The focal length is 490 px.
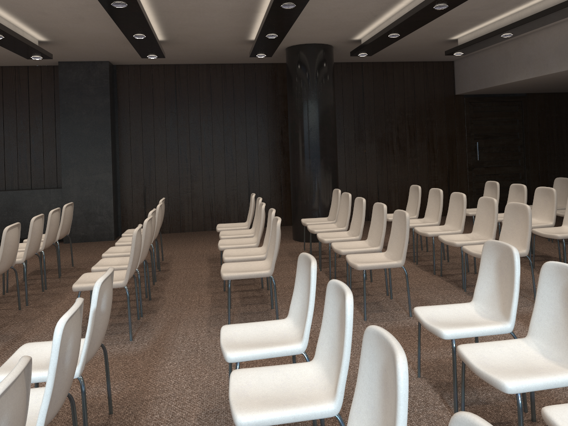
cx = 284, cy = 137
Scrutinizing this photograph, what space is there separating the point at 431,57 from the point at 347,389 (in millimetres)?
7577

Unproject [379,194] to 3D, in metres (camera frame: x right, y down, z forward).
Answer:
(1.90, 1.12, 9.66)

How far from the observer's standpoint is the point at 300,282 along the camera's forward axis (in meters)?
2.96

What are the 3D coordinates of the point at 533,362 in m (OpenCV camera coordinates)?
(1.21, 1.09, 2.35)

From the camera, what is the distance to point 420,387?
3043 mm

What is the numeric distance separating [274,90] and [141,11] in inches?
187

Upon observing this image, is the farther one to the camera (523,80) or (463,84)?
(463,84)

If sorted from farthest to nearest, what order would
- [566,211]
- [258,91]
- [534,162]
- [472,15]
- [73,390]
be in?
[534,162] → [258,91] → [472,15] → [566,211] → [73,390]

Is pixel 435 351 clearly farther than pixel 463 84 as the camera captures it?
No

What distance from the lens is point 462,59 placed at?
379 inches

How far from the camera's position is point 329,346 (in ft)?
7.59

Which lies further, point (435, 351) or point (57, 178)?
point (57, 178)

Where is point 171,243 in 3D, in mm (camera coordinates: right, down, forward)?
(-1864, 1747, 8066)

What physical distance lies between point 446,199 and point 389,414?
28.9 feet

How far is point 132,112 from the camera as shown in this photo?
899 cm

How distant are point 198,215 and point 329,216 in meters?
3.05

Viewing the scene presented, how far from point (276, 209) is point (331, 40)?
3535mm

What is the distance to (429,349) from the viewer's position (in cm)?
360

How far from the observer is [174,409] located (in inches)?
114

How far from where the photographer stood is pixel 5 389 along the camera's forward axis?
1.37 m

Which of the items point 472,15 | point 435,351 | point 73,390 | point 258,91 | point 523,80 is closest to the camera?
point 73,390

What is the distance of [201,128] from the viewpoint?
30.1 ft

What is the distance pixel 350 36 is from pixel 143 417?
5.78m
